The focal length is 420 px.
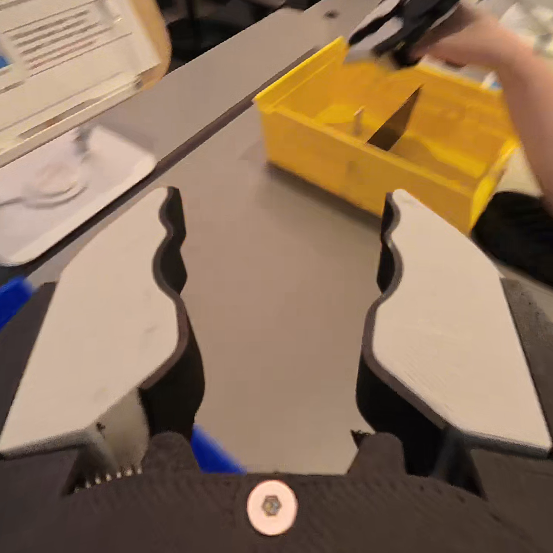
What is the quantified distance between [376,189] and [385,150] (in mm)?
124

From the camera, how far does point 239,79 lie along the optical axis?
0.695 meters

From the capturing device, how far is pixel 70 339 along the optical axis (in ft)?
0.260

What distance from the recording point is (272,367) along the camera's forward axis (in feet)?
1.354

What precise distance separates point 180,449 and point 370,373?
32 millimetres

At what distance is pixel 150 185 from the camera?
545 millimetres

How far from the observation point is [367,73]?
59.0cm

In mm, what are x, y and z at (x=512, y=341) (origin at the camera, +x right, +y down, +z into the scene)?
(43, 11, 77)

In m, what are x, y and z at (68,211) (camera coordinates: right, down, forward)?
(-0.255, -0.084, 0.511)

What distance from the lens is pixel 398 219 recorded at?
0.352 ft

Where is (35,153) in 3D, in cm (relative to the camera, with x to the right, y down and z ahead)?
(-33.2, -17.4, 56.2)

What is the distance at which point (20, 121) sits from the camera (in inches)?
14.79

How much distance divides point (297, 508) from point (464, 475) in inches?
1.04

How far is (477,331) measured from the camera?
0.079 meters

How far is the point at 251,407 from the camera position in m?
0.394
